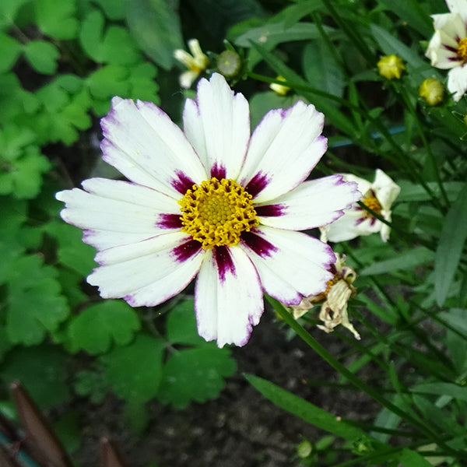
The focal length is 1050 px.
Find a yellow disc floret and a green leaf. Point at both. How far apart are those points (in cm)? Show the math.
Yellow disc floret: at (217, 212), depth: about 17.5 cm
Green leaf: at (306, 410), depth: about 20.4 cm
Offset in the image plane: about 4.2 cm
Depth offset = 20.4 - 17.5 = 2.9 cm
Distance = sqrt(offset in the image plane^2 + depth offset^2) = sqrt(4.2^2 + 2.9^2) = 5.1 cm
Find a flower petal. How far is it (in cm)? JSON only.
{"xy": [118, 211], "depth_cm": 17.3}
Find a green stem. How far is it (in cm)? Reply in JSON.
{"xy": [353, 377], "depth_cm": 17.9}
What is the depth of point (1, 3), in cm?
30.3
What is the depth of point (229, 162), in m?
0.175
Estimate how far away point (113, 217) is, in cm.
17.2
